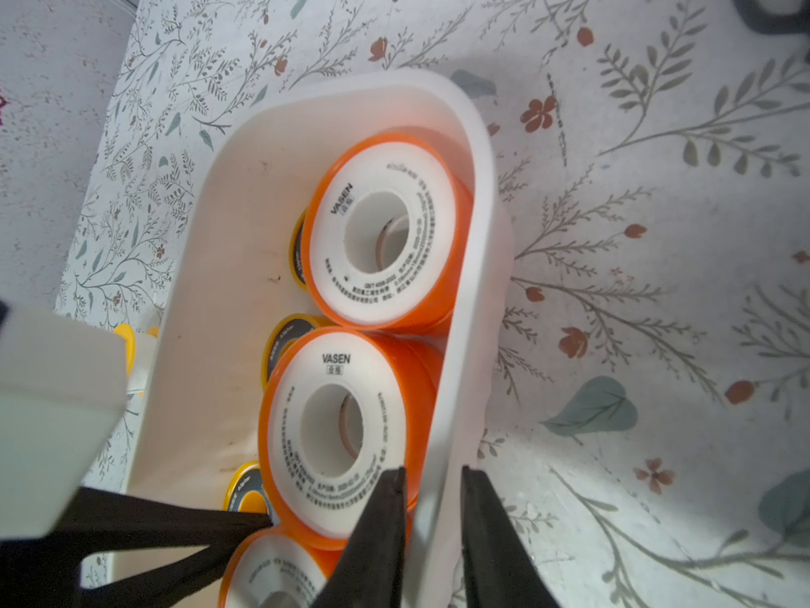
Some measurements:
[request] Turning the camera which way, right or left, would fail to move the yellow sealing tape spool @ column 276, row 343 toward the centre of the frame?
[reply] Right.
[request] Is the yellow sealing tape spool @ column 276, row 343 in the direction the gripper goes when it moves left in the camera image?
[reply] Yes.
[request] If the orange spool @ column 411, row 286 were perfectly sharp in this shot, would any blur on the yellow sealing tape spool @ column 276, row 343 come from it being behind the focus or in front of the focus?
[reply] Behind the focus.
